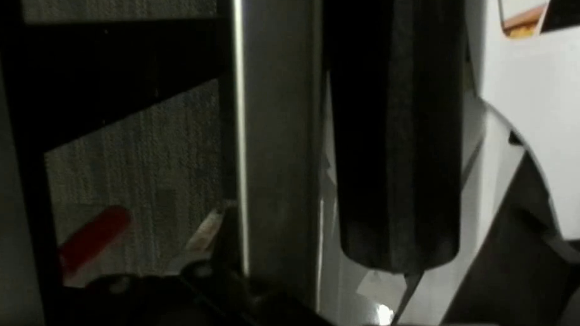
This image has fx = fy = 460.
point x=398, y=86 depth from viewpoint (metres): 0.128
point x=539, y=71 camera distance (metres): 0.149
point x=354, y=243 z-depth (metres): 0.151
